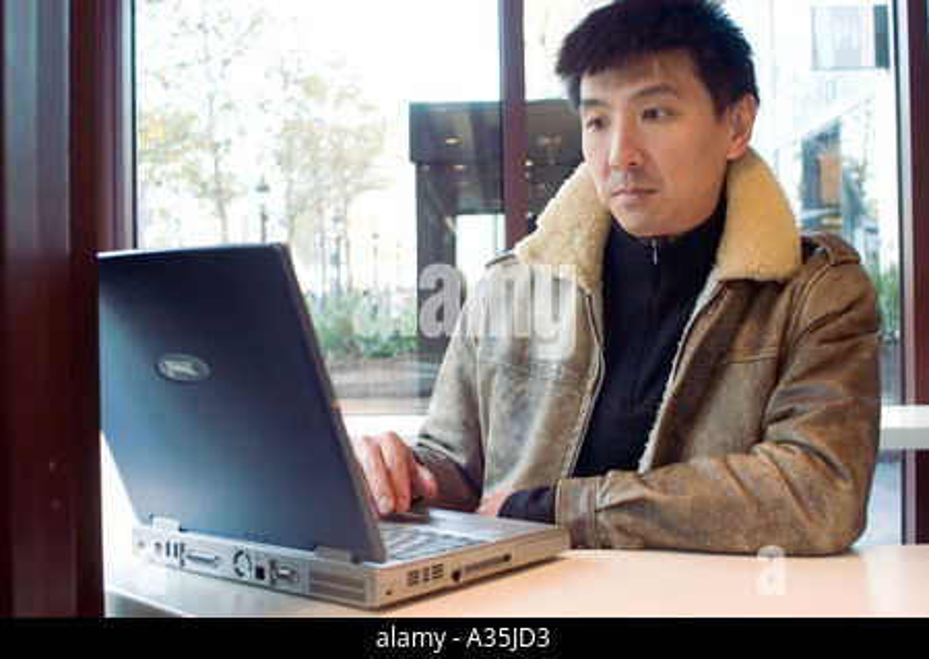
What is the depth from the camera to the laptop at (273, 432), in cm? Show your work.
Edge pixels: (130, 541), (569, 541)
Physical size parallel to the image plane: about 34.2 cm
Size in pixels = 569 - 130 = 439 px
Focal length: about 960 px
Depth = focal length * physical size / size in pixels = 960 * 34.2 / 439 = 74.8 cm
